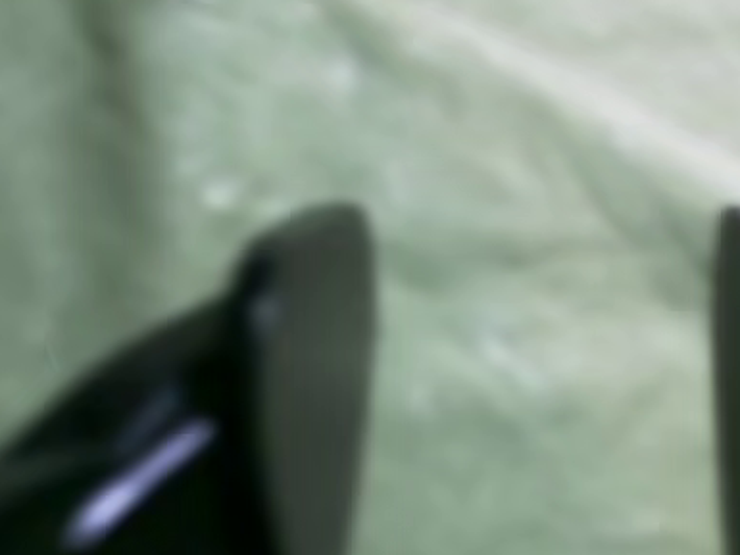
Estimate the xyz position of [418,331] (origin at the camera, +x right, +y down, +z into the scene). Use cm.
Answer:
(0.9, 0.9, 17.3)

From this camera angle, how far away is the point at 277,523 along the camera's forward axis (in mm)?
94

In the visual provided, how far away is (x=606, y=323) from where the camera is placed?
18.8 centimetres

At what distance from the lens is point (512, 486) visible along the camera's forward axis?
0.173 m

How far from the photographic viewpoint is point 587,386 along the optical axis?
183 millimetres

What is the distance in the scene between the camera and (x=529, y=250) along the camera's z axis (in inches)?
7.28

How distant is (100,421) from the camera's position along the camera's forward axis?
86 mm

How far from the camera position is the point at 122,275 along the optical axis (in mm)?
158

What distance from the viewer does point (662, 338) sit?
0.191 m

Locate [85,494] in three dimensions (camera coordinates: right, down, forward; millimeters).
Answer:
(-19, 15, 77)

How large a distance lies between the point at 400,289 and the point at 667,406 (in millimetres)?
57

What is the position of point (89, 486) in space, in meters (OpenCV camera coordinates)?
(-0.019, 0.015, 0.078)

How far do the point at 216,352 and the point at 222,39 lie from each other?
9.3 centimetres

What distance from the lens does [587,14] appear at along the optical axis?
0.204 metres
